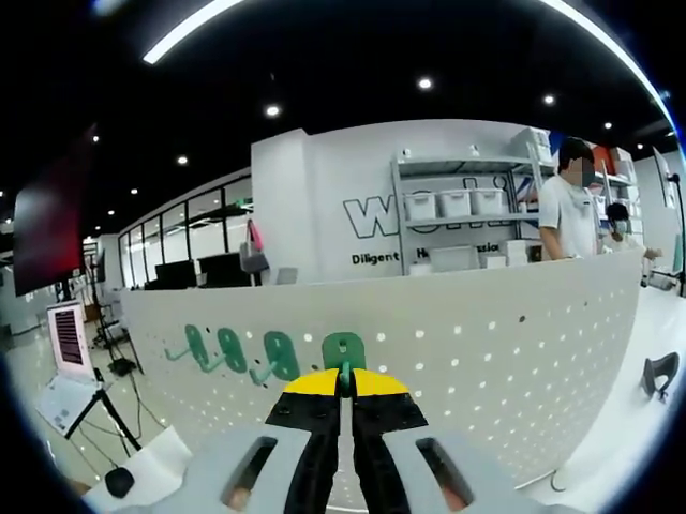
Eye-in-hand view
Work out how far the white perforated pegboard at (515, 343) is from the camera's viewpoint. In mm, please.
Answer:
around 124 mm
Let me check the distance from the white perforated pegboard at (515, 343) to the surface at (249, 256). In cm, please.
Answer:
around 258.8 cm
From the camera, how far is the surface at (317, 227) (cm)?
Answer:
around 259.3 cm
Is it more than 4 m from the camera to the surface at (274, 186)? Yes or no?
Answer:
no
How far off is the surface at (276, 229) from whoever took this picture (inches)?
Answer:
around 97.7 in
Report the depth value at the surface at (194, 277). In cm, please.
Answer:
around 238.6 cm
